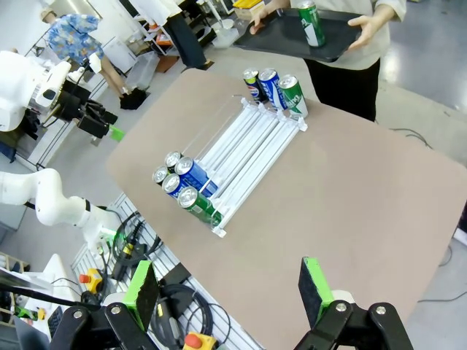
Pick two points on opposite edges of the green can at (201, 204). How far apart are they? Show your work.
Actual size ≈ 4.8 cm
Edge pixels: (195, 215), (206, 197)
Size in pixels = √((206 − 195)² + (215 − 197)²) = 21 px
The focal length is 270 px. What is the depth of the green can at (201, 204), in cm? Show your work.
Depth = focal length × actual size ÷ size in pixels = 270 × 4.8 ÷ 21 = 61.7 cm
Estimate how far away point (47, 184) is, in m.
0.772
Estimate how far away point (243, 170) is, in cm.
72.5
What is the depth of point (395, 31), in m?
1.859
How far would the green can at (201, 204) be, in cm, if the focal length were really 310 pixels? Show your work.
Depth = focal length × actual size ÷ size in pixels = 310 × 4.8 ÷ 21 = 70.9 cm
